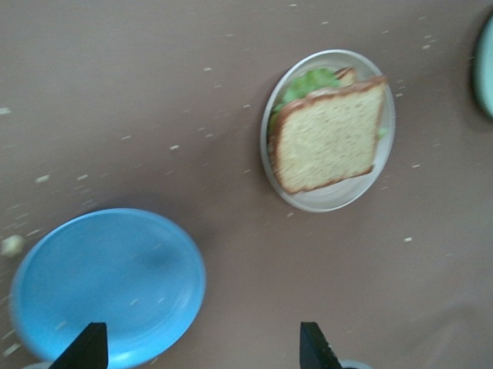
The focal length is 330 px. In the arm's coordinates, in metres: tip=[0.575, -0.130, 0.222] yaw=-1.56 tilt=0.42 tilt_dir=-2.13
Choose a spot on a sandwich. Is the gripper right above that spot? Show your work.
Sandwich: at (325, 134)
Going straight down, the gripper lands at: (145, 204)
Gap right in the image ≈ 0.198 m
Gap up in the image ≈ 0.074 m
Image right, in the arm's axes = (cos(yaw), sin(yaw)) = (cos(-1.56), sin(-1.56)) = (0.011, -1.000)
Image up, in the arm's axes = (-sin(yaw), cos(yaw)) = (1.000, 0.011)
Move = gap right * image right + gap up * image up = 0.198 * (0.011, -1.000) + 0.074 * (1.000, 0.011) = (0.076, -0.197) m
Goal = tip + move = (0.575, -0.130) + (0.076, -0.197) = (0.651, -0.327) m
Length of the move = sqrt(0.076^2 + (-0.197)^2) = 0.211 m
Lined up (within 0.02 m)? 0.211 >= 0.02, so no
